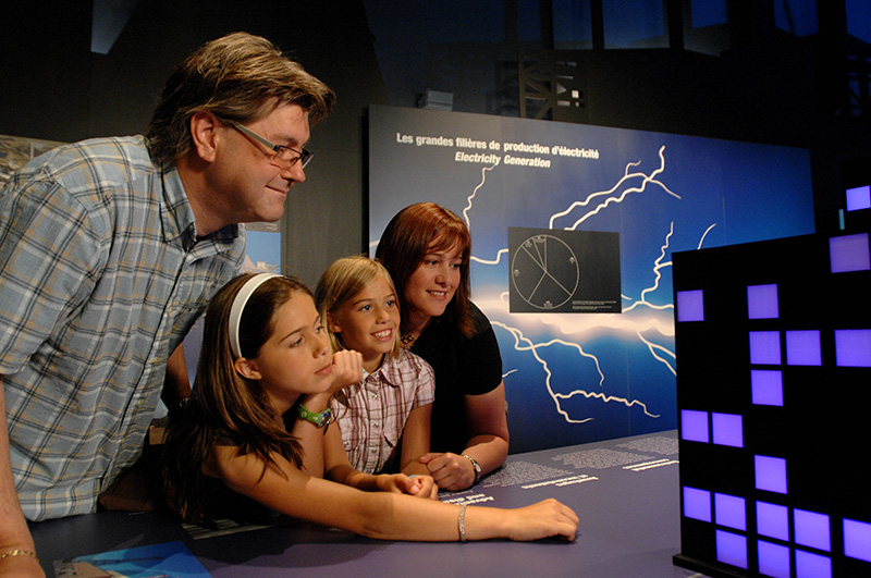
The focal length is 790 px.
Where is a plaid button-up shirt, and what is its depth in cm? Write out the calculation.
Pixel: (382, 410)
Edge pixels: (351, 466), (414, 354)
Span in pixels = √((414 − 351)² + (466 − 354)²) = 129 px
True span ≈ 23.6 cm
Depth = focal length × true span ÷ span in pixels = 790 × 23.6 ÷ 129 = 144.5 cm
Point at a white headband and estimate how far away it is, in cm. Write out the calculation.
Pixel: (241, 307)
Edge pixels: (233, 356), (256, 274)
Span in pixels = √((256 − 233)² + (356 − 274)²) = 85 px
True span ≈ 12.7 cm
Depth = focal length × true span ÷ span in pixels = 790 × 12.7 ÷ 85 = 118.0 cm
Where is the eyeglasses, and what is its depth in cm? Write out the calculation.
Pixel: (278, 149)
Edge pixels: (221, 120), (307, 163)
Span in pixels = √((307 − 221)² + (163 − 120)²) = 96 px
True span ≈ 14.6 cm
Depth = focal length × true span ÷ span in pixels = 790 × 14.6 ÷ 96 = 120.1 cm
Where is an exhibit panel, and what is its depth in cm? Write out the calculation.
Pixel: (584, 246)
Edge pixels: (371, 177), (812, 230)
Span in pixels = √((812 − 371)² + (230 − 177)²) = 444 px
True span ≈ 178.3 cm
Depth = focal length × true span ÷ span in pixels = 790 × 178.3 ÷ 444 = 317.2 cm
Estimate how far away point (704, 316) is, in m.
0.994
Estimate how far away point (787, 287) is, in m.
0.918
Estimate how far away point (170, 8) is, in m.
2.544
